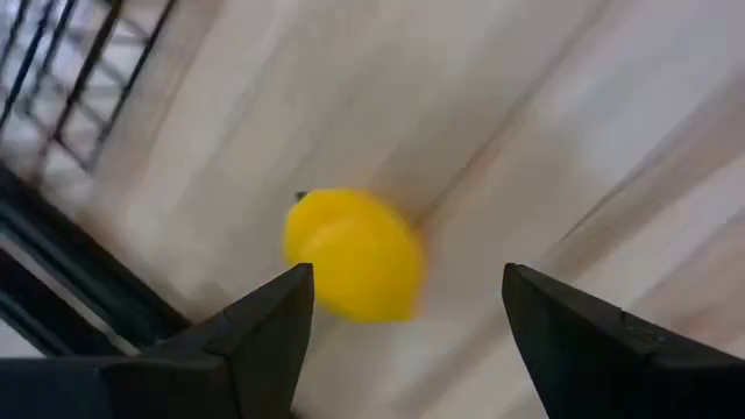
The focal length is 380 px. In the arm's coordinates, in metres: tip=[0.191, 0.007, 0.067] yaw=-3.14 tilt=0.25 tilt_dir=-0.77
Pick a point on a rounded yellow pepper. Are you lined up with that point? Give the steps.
Rounded yellow pepper: at (354, 253)
Spot straight below the gripper: (426, 224)
Gap right in the image ≈ -0.028 m
Gap up in the image ≈ -0.006 m
Image right, in the arm's axes = (cos(yaw), sin(yaw)) = (cos(-3.14), sin(-3.14)) = (-1.000, -0.002)
Image up, in the arm's axes = (-sin(yaw), cos(yaw)) = (0.002, -1.000)
Move = gap right × image right + gap up × image up = -0.028 × (-1.000, -0.002) + (-0.006) × (0.002, -1.000) = (0.028, 0.006) m
Goal = tip + move = (0.191, 0.007) + (0.028, 0.006) = (0.219, 0.013) m
Distance to move = √(0.028² + 0.006²) = 0.029 m
Lined up (within 0.02 m)? 0.029 ≥ 0.02, so no
